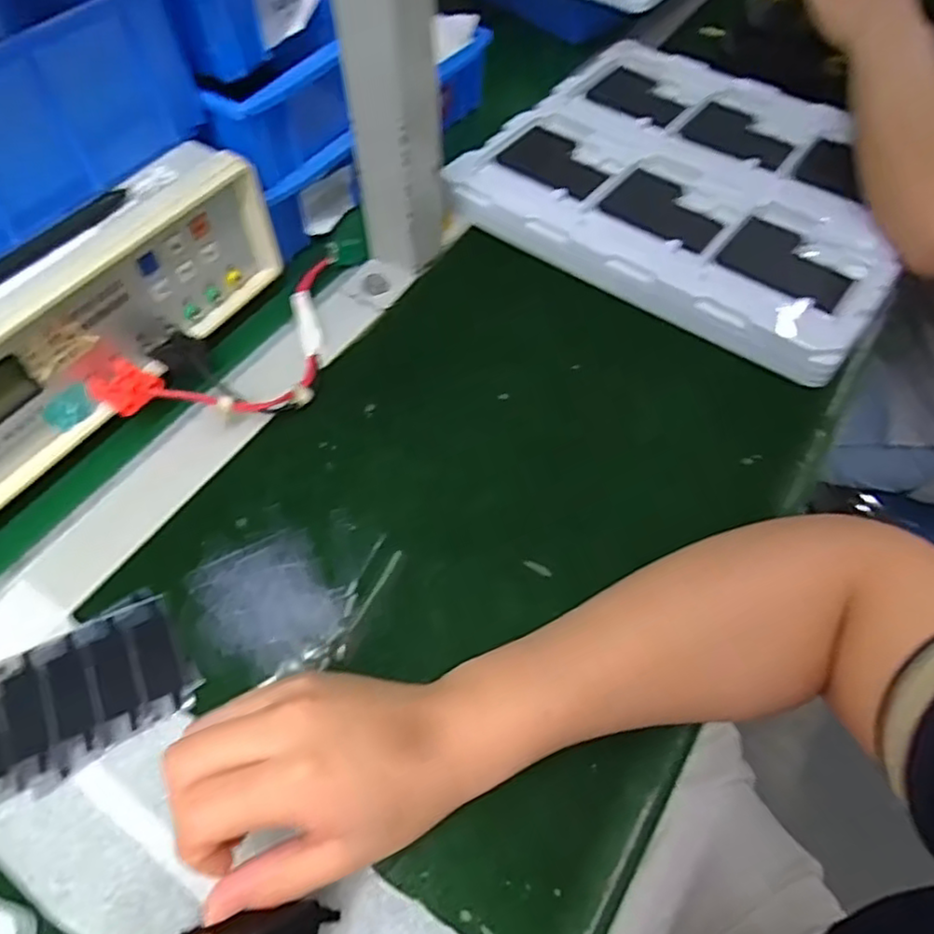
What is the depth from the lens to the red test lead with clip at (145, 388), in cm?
42.7
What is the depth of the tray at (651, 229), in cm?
53.5
